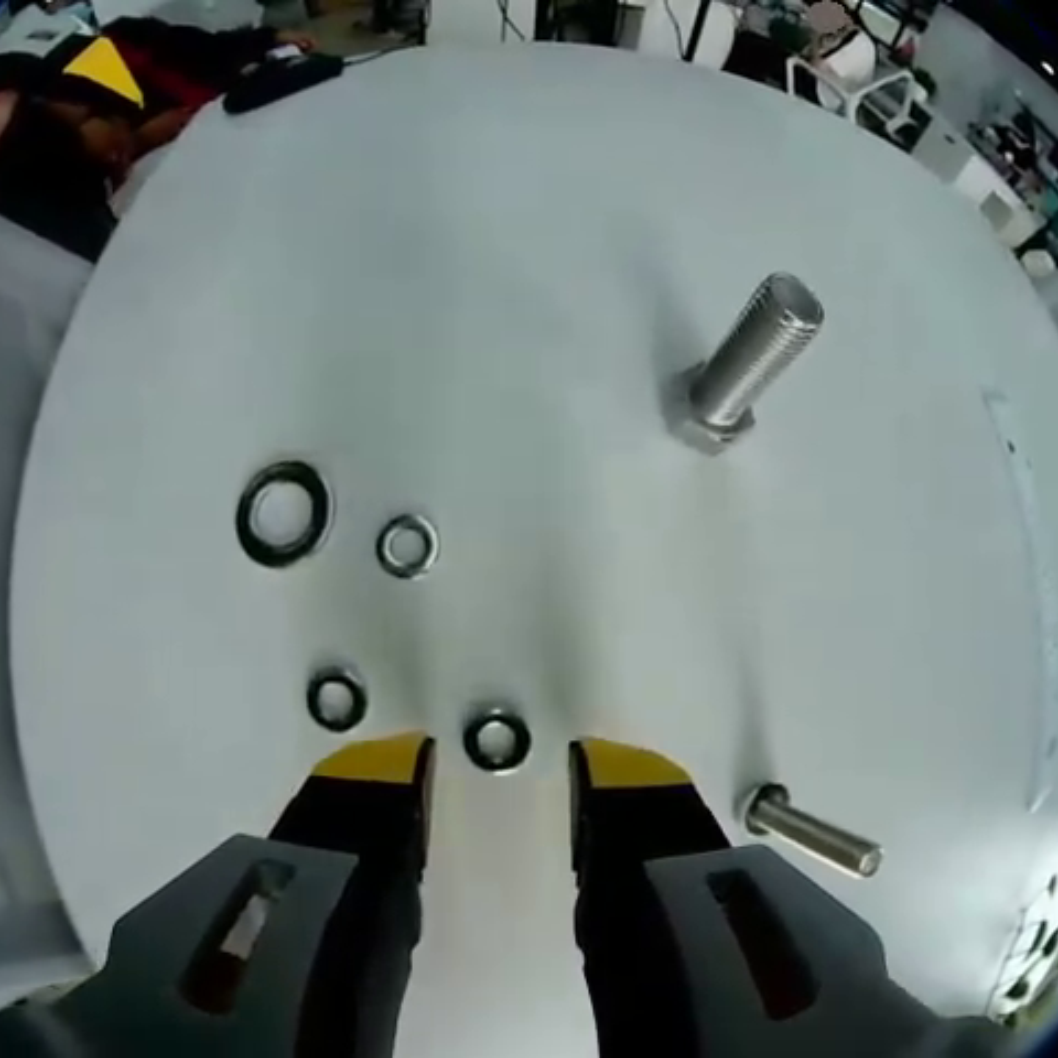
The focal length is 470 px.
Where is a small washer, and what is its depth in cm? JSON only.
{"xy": [499, 739], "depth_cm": 12.4}
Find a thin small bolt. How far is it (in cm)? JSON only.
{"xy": [814, 832], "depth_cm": 8.2}
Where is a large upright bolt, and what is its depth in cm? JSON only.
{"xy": [743, 358], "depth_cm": 10.5}
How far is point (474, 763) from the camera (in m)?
0.12
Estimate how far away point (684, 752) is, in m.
0.12
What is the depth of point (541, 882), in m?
0.11
